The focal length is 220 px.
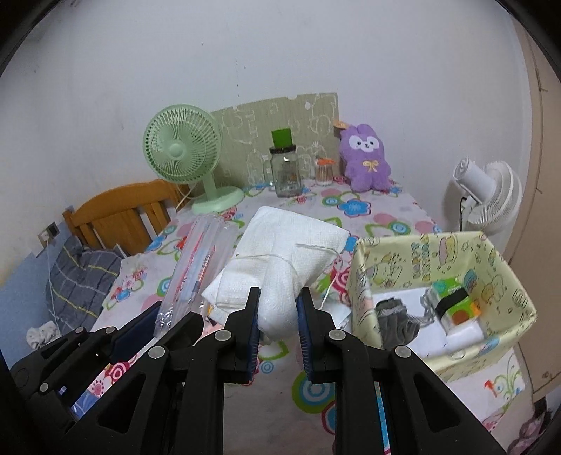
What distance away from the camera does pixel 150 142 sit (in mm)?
440

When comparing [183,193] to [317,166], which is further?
[183,193]

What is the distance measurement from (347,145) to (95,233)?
1302mm

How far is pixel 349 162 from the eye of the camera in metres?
0.559

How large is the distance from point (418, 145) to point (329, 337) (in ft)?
2.585

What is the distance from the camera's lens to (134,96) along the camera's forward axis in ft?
1.749

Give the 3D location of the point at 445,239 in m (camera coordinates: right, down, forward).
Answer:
(0.207, -0.001, 0.209)

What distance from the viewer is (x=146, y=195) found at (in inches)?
28.96

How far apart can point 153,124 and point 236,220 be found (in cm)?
33.7

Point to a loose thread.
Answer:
(317,247)

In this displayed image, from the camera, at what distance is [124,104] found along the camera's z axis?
0.547 meters

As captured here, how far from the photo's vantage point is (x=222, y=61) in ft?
1.598

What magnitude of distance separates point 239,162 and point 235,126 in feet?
0.416

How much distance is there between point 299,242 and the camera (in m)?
0.132

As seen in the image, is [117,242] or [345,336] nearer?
[345,336]

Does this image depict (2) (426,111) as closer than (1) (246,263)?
No

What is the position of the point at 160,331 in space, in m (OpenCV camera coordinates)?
(-0.076, 0.059, 0.115)

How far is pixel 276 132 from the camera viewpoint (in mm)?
512
